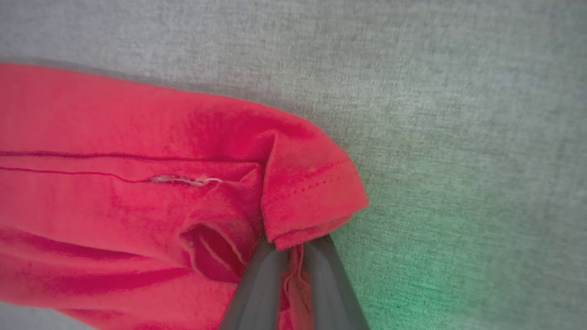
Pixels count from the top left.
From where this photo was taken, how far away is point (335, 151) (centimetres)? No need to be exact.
Roughly 8 centimetres.
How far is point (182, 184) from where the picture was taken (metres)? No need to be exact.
Roughly 0.09 metres from the viewpoint.
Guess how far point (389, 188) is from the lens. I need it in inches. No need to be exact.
3 inches or so.
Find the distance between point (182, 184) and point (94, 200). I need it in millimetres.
Around 42 millimetres, point to point.
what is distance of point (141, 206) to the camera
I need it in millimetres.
90 millimetres or so.
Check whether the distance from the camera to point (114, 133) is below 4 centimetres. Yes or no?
no
